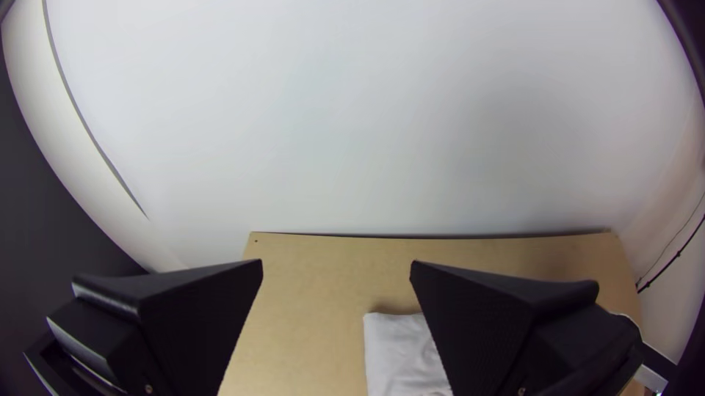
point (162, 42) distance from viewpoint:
10.3 inches
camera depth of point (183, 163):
18.2 inches
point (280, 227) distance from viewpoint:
23.5 inches
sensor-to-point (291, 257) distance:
22.2 inches
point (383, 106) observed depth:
13.5 inches
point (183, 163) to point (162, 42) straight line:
10.5 inches
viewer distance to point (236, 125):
15.3 inches
